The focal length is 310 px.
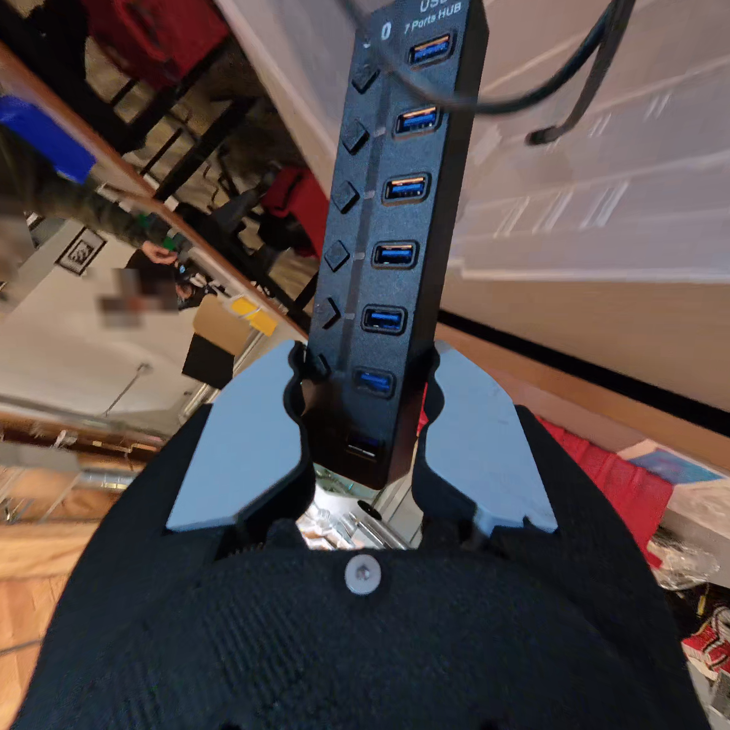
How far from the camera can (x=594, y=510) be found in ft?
0.209

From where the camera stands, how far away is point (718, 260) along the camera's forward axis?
10.2cm

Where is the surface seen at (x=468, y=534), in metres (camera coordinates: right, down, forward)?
(0.022, 0.036, 0.066)

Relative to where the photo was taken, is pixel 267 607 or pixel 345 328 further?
pixel 345 328

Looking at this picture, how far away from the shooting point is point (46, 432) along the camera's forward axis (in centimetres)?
284.7

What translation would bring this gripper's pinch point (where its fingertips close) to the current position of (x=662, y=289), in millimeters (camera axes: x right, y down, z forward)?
(226, -48, 88)

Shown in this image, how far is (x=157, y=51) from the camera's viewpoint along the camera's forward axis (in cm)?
105.1

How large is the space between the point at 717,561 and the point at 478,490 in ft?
2.703

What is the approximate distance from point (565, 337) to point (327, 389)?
0.344 m

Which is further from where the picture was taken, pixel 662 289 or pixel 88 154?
pixel 88 154

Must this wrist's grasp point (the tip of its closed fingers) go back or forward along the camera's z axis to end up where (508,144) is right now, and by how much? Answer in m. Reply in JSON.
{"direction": "forward", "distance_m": 0.062}

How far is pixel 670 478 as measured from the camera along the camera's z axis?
368 mm

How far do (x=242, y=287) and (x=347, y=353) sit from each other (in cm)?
167.2

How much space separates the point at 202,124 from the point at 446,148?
2.515 meters

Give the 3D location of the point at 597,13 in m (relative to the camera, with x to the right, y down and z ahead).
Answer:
(0.104, -0.157, 0.137)

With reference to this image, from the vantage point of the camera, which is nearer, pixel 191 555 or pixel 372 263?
pixel 191 555

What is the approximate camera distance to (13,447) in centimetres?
236.5

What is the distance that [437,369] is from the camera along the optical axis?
0.348 ft

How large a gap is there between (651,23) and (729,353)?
244 millimetres

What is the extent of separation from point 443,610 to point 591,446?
0.489 m

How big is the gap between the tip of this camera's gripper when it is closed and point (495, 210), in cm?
12.8

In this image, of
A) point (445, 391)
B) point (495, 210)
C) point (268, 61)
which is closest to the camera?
point (445, 391)

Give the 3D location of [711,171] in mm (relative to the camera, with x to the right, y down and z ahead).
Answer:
(132, -74, 117)

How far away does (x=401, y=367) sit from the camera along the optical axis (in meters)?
0.102

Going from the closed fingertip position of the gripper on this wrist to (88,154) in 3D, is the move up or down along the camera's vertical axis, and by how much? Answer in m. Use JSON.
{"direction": "up", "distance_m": 0.730}

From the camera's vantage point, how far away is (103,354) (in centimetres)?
373.7

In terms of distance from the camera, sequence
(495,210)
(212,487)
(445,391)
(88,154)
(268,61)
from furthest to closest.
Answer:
(88,154) > (495,210) > (268,61) > (445,391) > (212,487)
